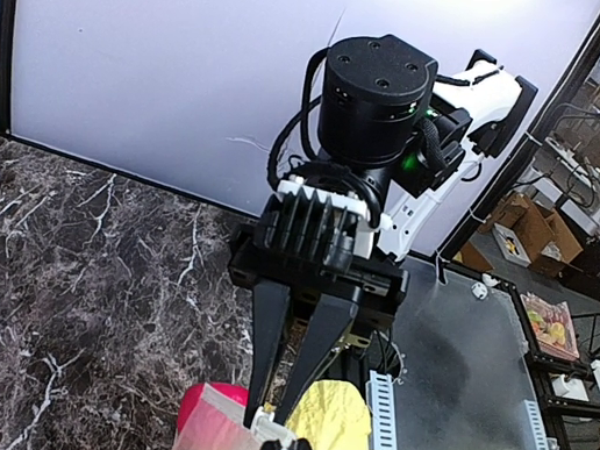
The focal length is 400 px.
1. Give the range difference of the surface at 45,294 relative to the surface at 276,291.
0.247 meters
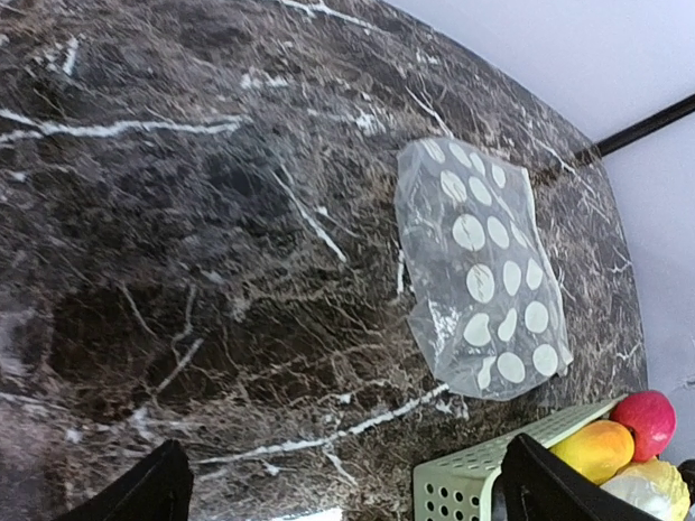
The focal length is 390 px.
2. Give the range difference of the surface at 547,123 relative to the surface at 530,431.
0.301 meters
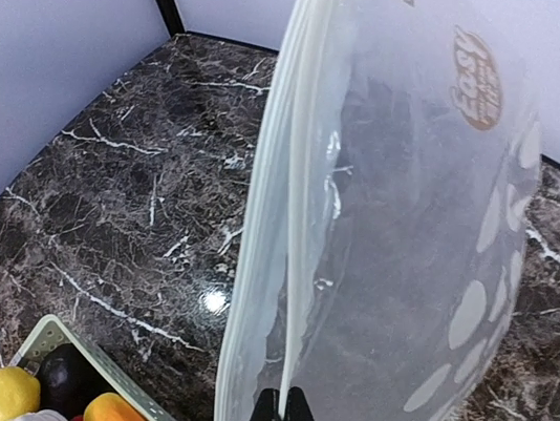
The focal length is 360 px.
3. Give the range difference of the surface at 38,177 relative to the surface at 50,303.
0.145 meters
